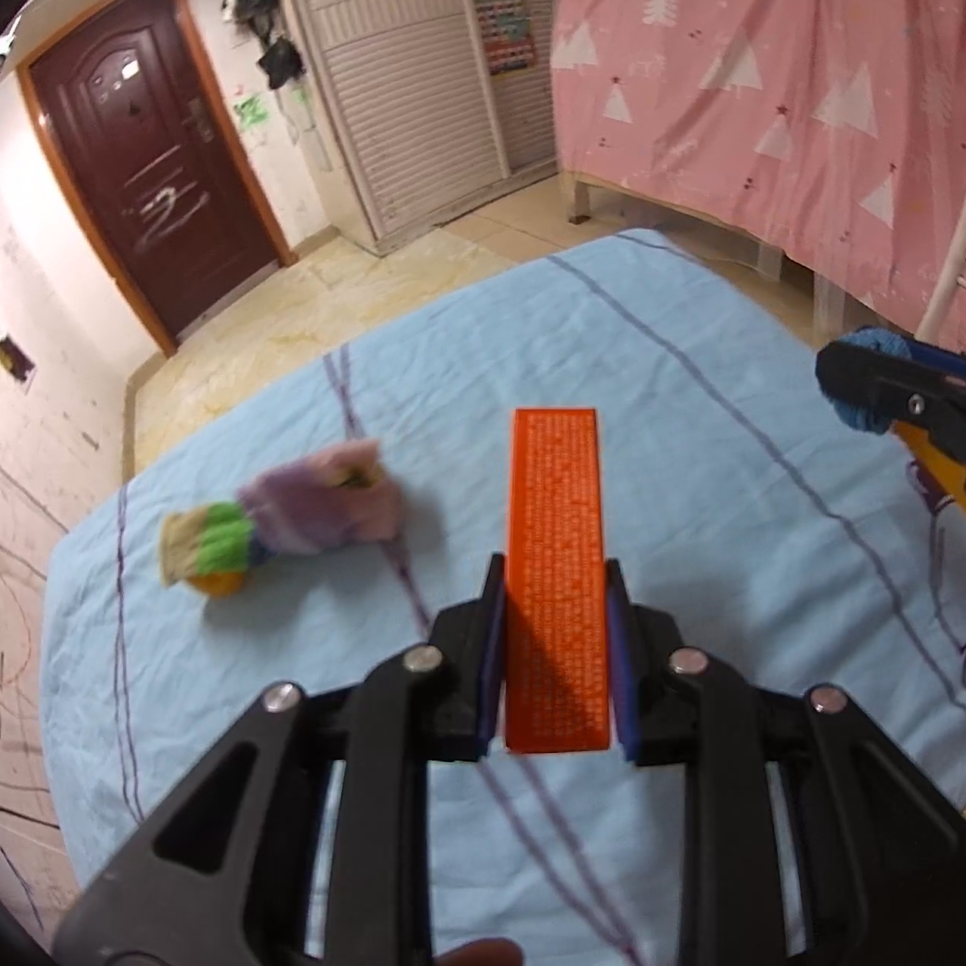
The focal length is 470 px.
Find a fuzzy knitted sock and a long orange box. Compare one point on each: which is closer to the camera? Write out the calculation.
Fuzzy knitted sock: pixel (296, 516), depth ≈ 16.4 cm
Long orange box: pixel (557, 545), depth ≈ 11.0 cm
Compare the depths: 11.0 < 16.4
Answer: long orange box
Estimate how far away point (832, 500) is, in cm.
17.5
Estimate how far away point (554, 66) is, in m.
1.229
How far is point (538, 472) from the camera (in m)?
0.120
